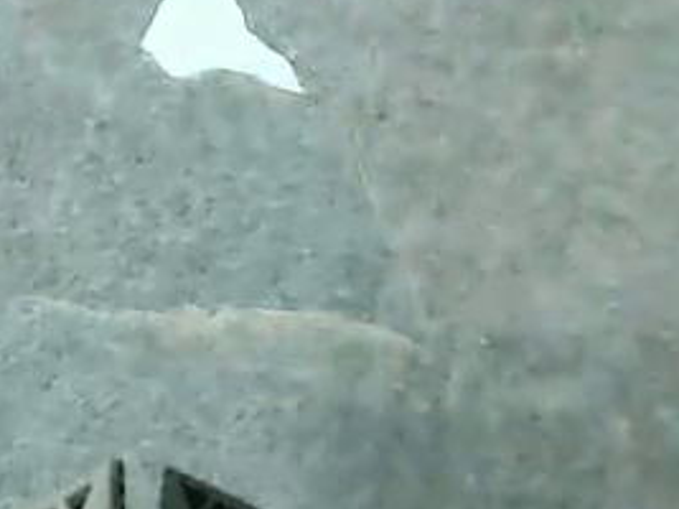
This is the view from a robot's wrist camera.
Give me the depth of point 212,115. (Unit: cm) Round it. 19 cm
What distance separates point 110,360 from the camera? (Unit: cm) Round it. 18 cm
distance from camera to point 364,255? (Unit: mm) 178 mm
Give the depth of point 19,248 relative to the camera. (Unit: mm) 188 mm
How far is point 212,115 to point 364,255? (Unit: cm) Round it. 4 cm
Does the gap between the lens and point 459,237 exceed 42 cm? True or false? False
